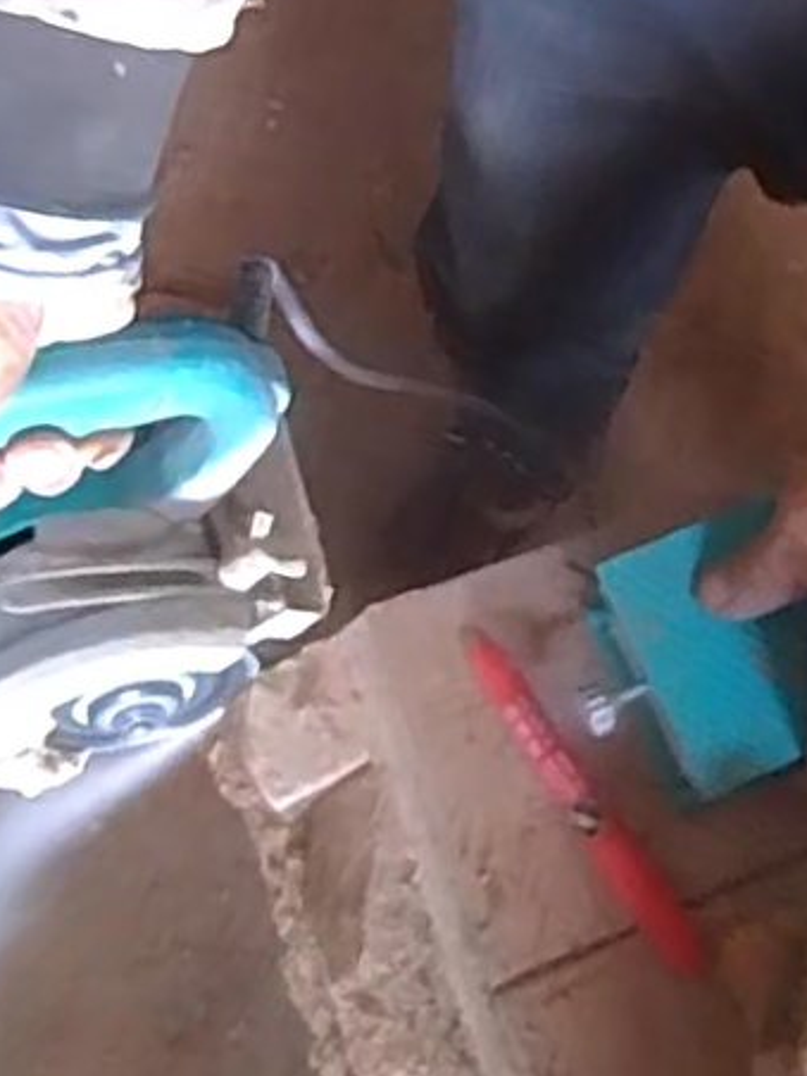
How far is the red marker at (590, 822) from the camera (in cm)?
51.4
